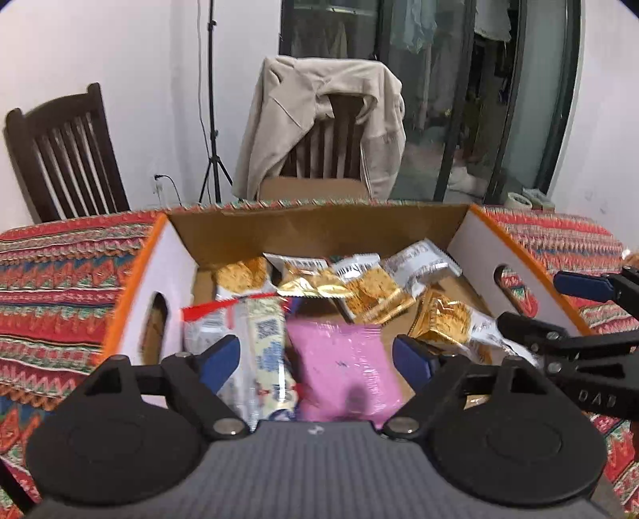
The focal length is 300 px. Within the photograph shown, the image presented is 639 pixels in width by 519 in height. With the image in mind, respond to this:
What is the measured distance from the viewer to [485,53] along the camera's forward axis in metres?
2.17

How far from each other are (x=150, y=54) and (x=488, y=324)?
151.3 cm

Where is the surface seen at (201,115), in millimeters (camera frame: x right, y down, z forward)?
(-584, -769, 1299)

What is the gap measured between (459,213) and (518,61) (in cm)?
210.8

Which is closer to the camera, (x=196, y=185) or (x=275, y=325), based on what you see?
(x=275, y=325)

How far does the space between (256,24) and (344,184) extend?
1.03m

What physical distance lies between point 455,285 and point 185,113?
5.291 feet

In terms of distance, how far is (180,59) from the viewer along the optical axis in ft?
3.82

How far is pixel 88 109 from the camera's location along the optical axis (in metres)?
0.57

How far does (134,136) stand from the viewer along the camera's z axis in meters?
0.96

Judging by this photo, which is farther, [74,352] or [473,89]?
[473,89]

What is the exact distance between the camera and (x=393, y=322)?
0.25 m

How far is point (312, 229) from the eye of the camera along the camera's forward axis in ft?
0.93

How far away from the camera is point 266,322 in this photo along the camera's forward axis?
196mm

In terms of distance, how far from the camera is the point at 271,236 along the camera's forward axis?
0.28m

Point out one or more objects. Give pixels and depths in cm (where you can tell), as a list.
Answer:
- pink packet [343,371]: 18.3 cm
- dark wooden chair [64,156]
- beige jacket [291,109]: 87.6 cm

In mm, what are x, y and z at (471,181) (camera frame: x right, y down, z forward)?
(1315, -718, 2221)

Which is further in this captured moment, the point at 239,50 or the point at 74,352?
the point at 239,50
